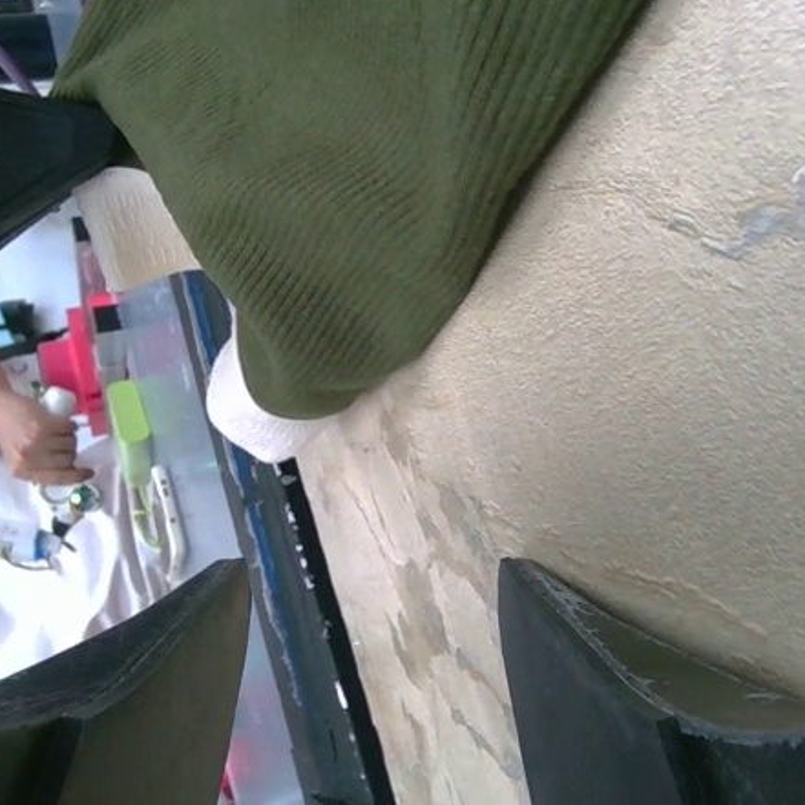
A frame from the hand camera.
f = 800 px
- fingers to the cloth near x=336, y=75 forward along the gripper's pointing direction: 62 millimetres
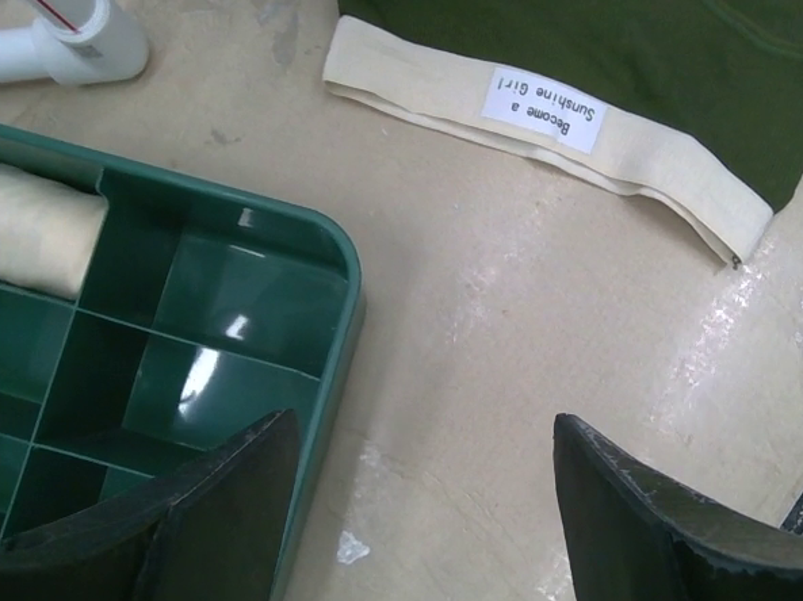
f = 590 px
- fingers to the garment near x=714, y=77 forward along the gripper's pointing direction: 237 millimetres
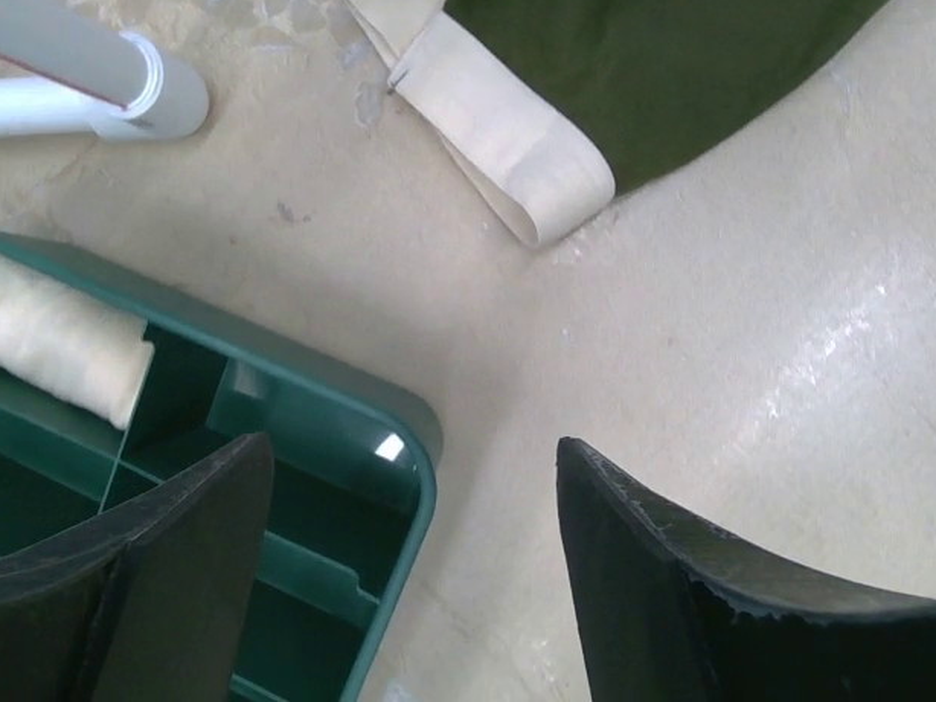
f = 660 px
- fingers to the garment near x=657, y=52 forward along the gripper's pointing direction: 175 millimetres
